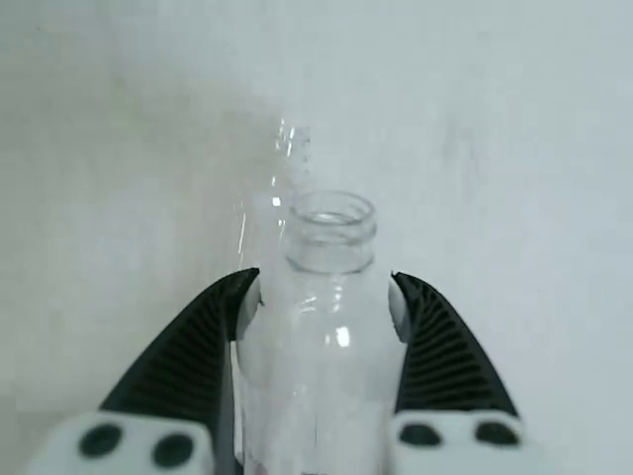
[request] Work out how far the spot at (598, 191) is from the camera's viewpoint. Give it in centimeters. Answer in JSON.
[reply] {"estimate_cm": 19.3}
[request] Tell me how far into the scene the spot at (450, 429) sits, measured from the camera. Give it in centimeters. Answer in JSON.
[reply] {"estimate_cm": 7.6}
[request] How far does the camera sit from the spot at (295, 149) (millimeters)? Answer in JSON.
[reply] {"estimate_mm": 189}
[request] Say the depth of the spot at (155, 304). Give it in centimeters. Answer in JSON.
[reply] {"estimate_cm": 21.9}
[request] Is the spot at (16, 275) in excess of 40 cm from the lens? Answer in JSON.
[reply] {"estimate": false}
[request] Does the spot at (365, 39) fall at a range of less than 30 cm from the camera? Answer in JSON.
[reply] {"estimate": true}
